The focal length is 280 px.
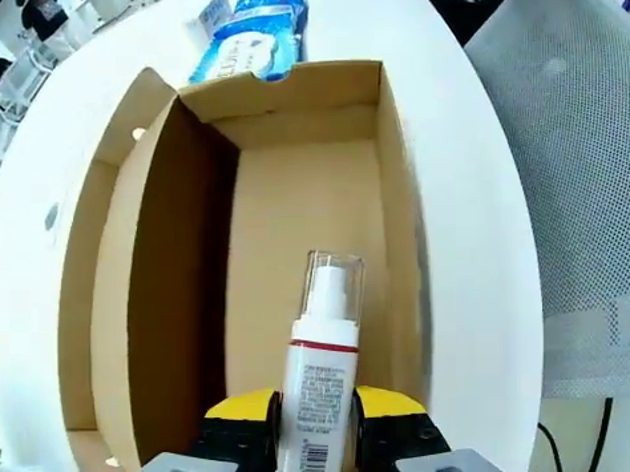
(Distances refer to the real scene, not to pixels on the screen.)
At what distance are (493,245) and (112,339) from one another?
0.30 meters

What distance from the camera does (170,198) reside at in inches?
6.85

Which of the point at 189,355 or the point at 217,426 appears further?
the point at 189,355

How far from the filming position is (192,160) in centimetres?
19.7

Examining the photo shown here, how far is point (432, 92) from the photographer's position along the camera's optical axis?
263 mm

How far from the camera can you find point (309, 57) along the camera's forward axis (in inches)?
11.70

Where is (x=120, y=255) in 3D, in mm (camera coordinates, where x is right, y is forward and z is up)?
(-130, 155, -10)

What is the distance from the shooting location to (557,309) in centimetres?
18.5

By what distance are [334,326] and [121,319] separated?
0.402ft

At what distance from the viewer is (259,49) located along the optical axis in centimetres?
26.4

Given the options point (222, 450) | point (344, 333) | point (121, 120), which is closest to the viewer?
point (222, 450)

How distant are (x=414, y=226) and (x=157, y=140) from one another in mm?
167

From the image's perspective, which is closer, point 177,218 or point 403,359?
point 403,359

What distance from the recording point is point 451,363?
0.597 feet

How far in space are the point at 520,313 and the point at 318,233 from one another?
0.614ft

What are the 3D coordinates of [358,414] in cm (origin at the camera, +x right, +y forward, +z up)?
(1.6, 8.8, -6.5)

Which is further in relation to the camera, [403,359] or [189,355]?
[189,355]

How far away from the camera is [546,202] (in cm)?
21.6

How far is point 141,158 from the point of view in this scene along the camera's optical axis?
0.586 feet

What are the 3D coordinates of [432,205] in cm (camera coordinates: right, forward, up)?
(9.9, 22.3, 2.8)

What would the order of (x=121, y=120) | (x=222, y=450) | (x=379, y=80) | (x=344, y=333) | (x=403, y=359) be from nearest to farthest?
(x=222, y=450), (x=344, y=333), (x=403, y=359), (x=379, y=80), (x=121, y=120)

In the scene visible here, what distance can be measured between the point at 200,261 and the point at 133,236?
2.69 inches

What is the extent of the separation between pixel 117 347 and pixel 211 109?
0.18 metres
